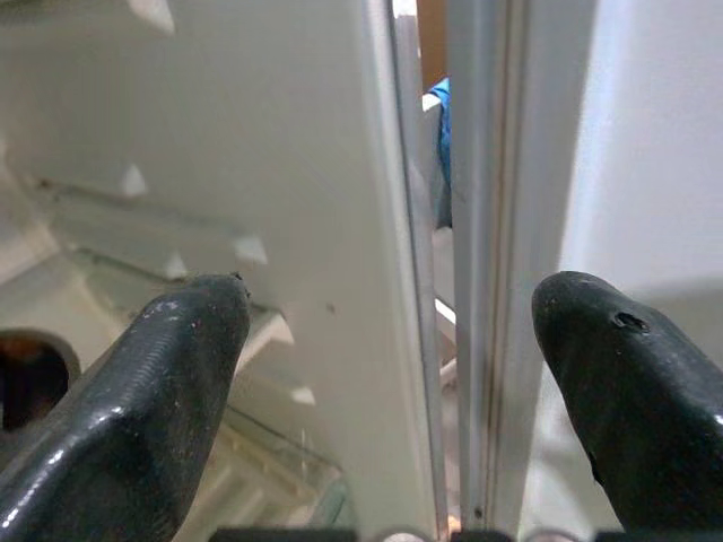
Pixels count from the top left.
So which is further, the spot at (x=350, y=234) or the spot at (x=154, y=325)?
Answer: From the camera's viewpoint, the farther of the spot at (x=350, y=234) and the spot at (x=154, y=325) is the spot at (x=350, y=234).
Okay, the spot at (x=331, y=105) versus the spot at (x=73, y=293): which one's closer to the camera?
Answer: Of the spot at (x=331, y=105) and the spot at (x=73, y=293), the shallower in depth is the spot at (x=331, y=105).
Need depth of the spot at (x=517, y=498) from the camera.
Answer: From the look of it, the spot at (x=517, y=498) is 27.7 cm from the camera.
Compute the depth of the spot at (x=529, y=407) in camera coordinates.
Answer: The spot at (x=529, y=407) sits 22.1 cm from the camera.
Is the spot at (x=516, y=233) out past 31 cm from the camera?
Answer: no
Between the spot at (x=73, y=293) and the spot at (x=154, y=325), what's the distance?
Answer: The distance of the spot at (x=73, y=293) from the spot at (x=154, y=325) is about 40.3 cm.
